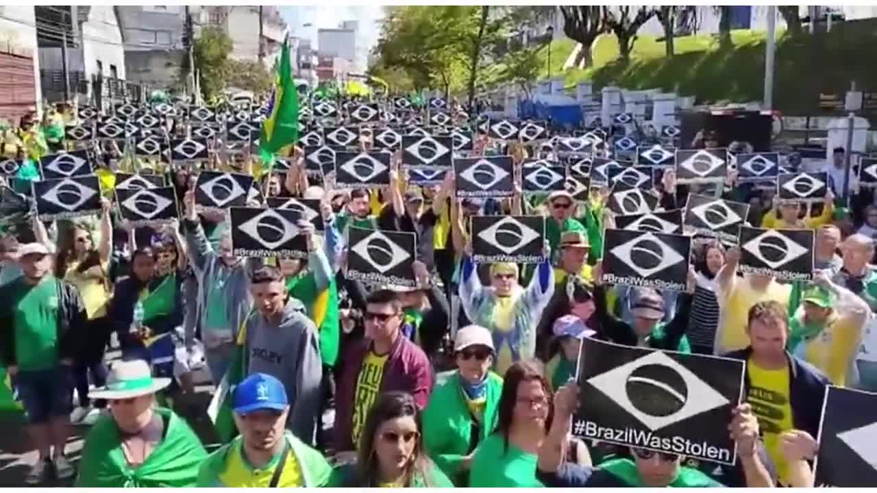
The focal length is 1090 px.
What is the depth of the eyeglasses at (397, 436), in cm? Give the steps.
Endpoints: (383, 437), (419, 437)
True size ~ 12.5 cm
Size in the image = 419 - 383 = 36 px
Depth = focal length * true size / size in the image = 1090 * 12.5 / 36 = 378.5 cm
